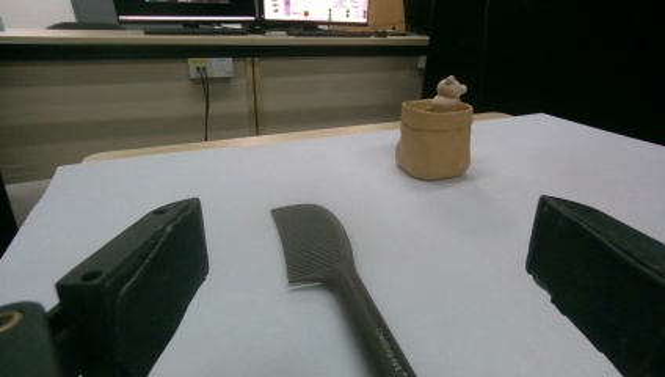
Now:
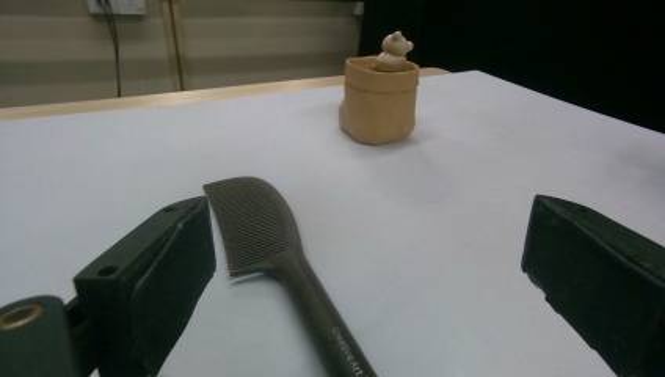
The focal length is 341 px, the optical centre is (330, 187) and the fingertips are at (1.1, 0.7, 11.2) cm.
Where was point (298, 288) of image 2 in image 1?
[348, 295]
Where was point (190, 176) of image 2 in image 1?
[259, 203]
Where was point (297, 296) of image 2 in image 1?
[346, 302]
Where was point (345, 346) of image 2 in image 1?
[387, 345]
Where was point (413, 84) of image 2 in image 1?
[467, 122]
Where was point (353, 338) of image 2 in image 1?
[394, 338]
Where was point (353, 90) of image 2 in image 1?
[408, 129]
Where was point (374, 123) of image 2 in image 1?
[428, 159]
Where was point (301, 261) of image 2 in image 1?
[352, 274]
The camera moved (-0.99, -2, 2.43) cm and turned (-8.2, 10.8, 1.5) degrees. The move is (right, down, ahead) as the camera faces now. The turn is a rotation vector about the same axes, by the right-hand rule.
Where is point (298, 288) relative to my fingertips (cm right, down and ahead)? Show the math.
Same point in image 1: (348, 295)
Lens distortion: small
Without the rotation = (348, 295) rotated by (8.2, -10.8, -1.5) degrees = (286, 244)
Shift in y = 244 - 288 = -44 px
Pixels from centre = 244 - 187 = 57 px
Depth = (focal length * move down - pixels from centre * move ahead) / shift = (341 * (-2) - 57 * 2.43) / (-44) = (-682 - 138.51) / (-44) = -820.51 / (-44) = 18.6 cm
Right of the camera = (x - centre x) * depth / focal length = (298 - 330) * 18.6 / 341 = -1.7 cm
Down from the camera = (y - centre y) * depth / focal length = (288 - 187) * 18.6 / 341 = 5.5 cm
Offset = (right, down, depth) - fingertips = (-1.7, 5.5, 18.6) - (1.1, 0.7, 11.2) = (-2.8, 4.8, 7.4) cm
Between the fingers? no
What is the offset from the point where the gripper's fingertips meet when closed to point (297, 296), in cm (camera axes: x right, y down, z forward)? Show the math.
Same point in image 1: (346, 302)
Lens distortion: small
Without the rotation = (346, 302) rotated by (8.2, -10.8, -1.5) degrees = (284, 251)
Shift in y = 251 - 296 = -45 px
Pixels from centre = 251 - 187 = 64 px
Depth = (focal length * move down - pixels from centre * move ahead) / shift = (341 * (-2) - 64 * 2.43) / (-45) = (-682 - 155.52) / (-45) = -837.52 / (-45) = 18.6 cm
Right of the camera = (x - centre x) * depth / focal length = (297 - 330) * 18.6 / 341 = -1.8 cm
Down from the camera = (y - centre y) * depth / focal length = (296 - 187) * 18.6 / 341 = 5.9 cm
Offset = (right, down, depth) - fingertips = (-1.8, 5.9, 18.6) - (1.1, 0.7, 11.2) = (-2.9, 5.2, 7.4) cm
Between the fingers? no
